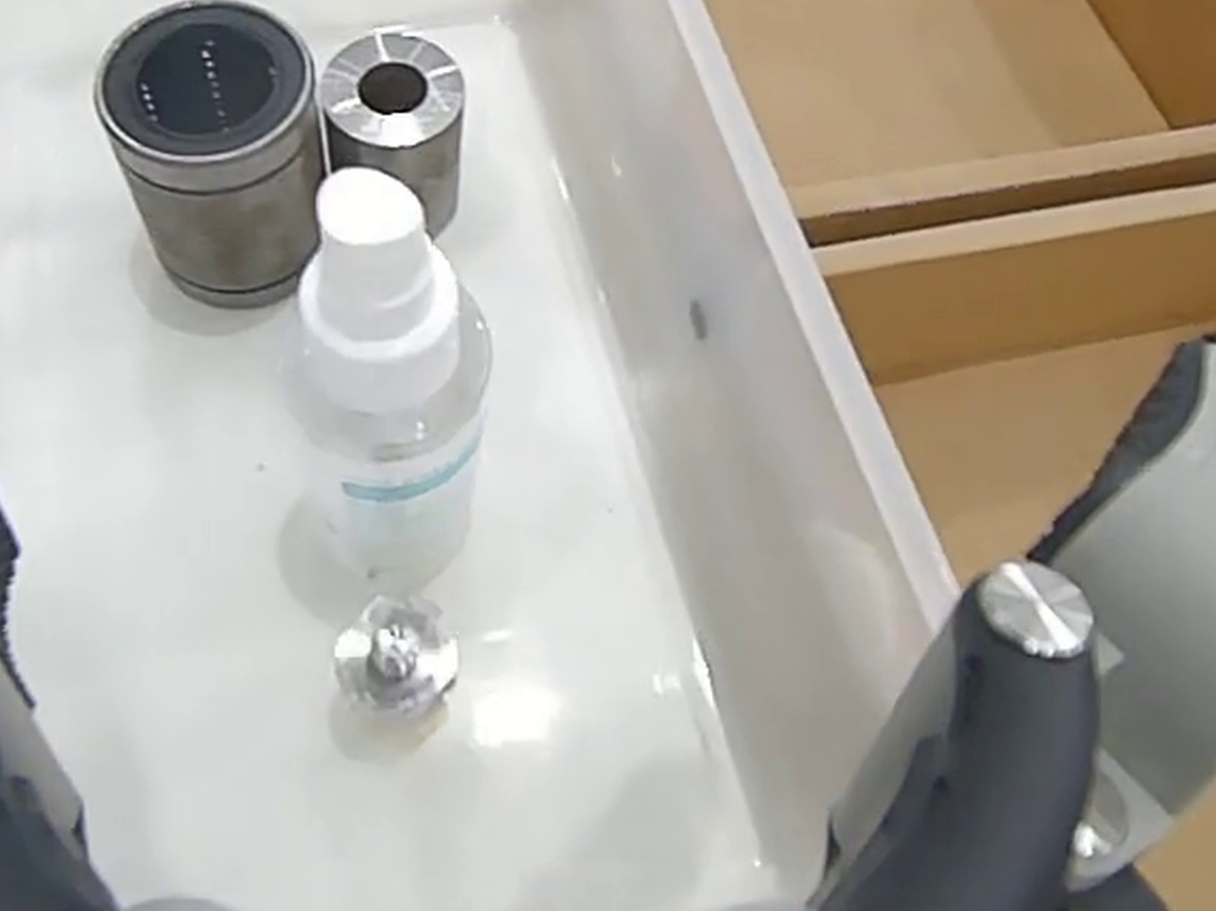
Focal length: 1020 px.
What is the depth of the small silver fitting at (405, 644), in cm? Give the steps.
True size ≈ 2.7 cm
Edges: (371, 706), (428, 604)
Apparent size = sqrt((428 - 371)^2 + (706 - 604)^2) = 117 px
Distance from the camera = focal length * true size / apparent size = 1020 * 2.7 / 117 = 23.5 cm
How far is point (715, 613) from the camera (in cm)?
25.2
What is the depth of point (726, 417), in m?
0.228
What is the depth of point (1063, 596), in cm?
8.4
